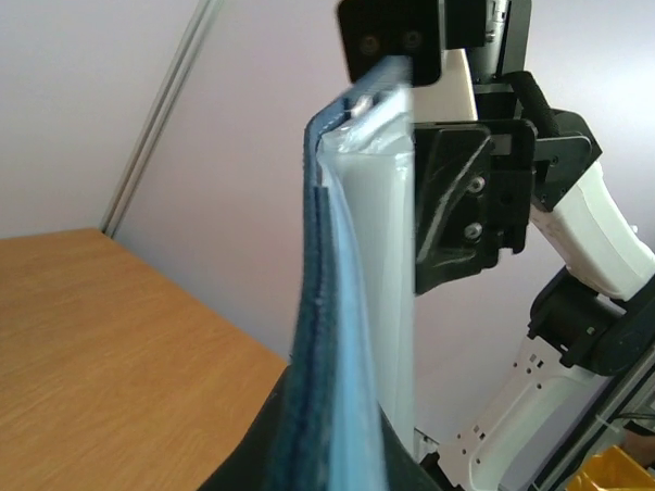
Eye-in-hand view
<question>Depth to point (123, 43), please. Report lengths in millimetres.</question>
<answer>I'd estimate 700 mm.</answer>
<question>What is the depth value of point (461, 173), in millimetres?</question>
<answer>Depth: 166 mm.</answer>
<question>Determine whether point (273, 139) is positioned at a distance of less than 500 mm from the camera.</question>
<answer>No.</answer>
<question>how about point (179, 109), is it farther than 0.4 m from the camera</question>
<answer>Yes.</answer>
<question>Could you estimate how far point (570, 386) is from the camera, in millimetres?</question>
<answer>About 441 mm.</answer>
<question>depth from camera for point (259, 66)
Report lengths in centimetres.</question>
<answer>Depth: 81.0 cm.</answer>
